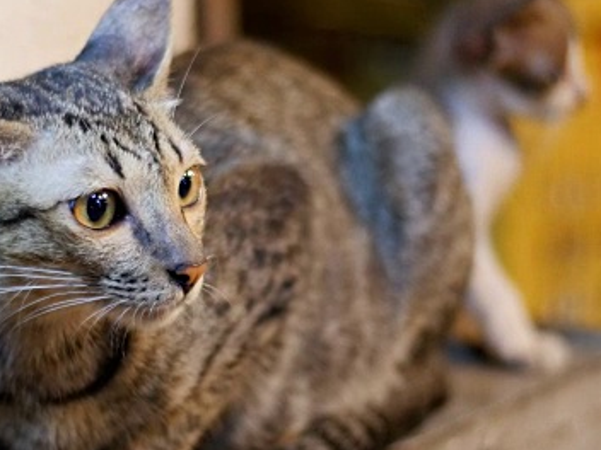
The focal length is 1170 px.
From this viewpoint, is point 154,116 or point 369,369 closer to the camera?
point 154,116

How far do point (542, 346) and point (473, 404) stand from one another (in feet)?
1.13

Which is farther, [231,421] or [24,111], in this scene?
[231,421]

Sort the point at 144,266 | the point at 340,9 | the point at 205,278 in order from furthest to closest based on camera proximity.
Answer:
1. the point at 340,9
2. the point at 205,278
3. the point at 144,266

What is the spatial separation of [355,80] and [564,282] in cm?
101

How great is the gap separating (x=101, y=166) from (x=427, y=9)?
2886 millimetres

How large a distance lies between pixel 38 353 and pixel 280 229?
1.46ft

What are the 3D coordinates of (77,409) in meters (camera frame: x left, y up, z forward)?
(0.26, -0.21, 1.34)

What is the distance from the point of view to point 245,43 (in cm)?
195

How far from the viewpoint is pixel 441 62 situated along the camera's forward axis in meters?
2.42

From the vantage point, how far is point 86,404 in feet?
4.41

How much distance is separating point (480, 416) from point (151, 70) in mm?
854

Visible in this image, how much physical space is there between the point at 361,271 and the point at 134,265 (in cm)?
73

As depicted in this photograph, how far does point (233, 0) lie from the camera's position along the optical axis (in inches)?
89.6

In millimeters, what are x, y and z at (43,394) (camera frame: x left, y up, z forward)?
(289, -191, 1310)

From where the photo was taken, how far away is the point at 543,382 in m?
2.11

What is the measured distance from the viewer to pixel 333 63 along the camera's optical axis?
362 cm

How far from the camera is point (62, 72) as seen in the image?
1.27 m

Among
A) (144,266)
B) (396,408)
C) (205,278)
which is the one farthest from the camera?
(396,408)

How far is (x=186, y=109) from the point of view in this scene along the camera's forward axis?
65.9 inches

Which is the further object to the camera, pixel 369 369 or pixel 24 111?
pixel 369 369

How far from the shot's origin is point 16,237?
1181mm

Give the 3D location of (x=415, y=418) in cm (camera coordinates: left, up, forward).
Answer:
(-18, -30, 182)
